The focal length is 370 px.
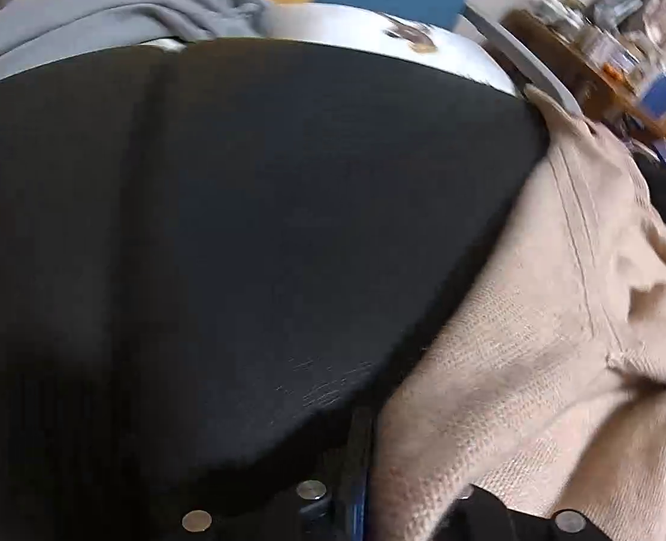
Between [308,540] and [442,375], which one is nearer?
[308,540]

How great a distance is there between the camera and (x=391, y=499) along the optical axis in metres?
0.078

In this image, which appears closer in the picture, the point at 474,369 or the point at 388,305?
the point at 474,369

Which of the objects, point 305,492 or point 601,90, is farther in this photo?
point 601,90

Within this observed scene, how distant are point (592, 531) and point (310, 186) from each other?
0.617 feet

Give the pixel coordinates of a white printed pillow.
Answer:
(389,45)

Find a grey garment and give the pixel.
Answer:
(108,15)

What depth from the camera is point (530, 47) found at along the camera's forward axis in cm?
94.2

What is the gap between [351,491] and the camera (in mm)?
80

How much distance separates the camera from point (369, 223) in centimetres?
19.1

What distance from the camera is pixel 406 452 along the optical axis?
9.1 cm

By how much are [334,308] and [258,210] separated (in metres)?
0.062

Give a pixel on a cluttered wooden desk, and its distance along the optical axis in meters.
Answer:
(629, 81), 0.842 meters

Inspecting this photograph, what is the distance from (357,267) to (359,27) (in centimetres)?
54.0

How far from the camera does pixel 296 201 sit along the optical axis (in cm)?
18.8

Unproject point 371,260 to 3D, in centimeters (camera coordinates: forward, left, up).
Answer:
(18.0, -1.9, 0.5)

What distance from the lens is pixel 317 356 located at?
0.483ft

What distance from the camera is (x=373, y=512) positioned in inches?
3.07

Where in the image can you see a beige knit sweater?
(557, 357)

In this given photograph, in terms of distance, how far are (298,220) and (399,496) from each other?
0.446 ft

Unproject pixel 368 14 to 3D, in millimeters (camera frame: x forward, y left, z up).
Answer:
(571, -47, 484)
